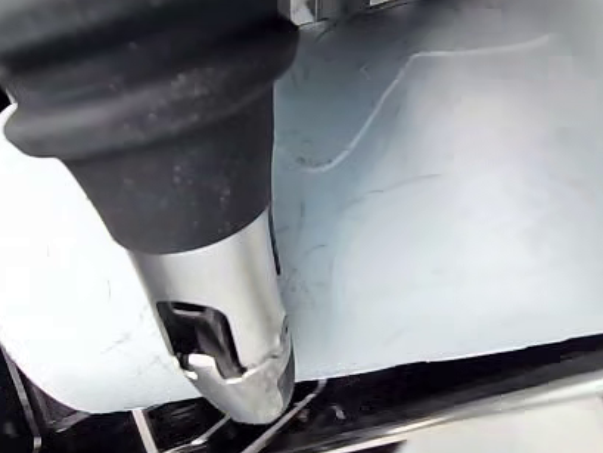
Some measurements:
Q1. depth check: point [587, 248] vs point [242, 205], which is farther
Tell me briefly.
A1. Point [587, 248] is more distant.

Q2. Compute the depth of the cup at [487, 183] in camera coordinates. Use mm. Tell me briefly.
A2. Estimated at 85 mm.

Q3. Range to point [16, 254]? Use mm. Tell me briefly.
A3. The camera is 86 mm from point [16, 254].

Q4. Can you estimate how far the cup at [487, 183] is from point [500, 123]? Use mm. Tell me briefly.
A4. Roughly 11 mm.

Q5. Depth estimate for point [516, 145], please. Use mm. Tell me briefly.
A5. It's roughly 84 mm from the lens.

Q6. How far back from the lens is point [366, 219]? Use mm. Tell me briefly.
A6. It's 87 mm away.

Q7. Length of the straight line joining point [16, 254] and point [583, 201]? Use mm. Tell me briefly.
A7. Straight line: 109 mm.

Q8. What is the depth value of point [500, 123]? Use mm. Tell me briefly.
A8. The camera is 84 mm from point [500, 123].

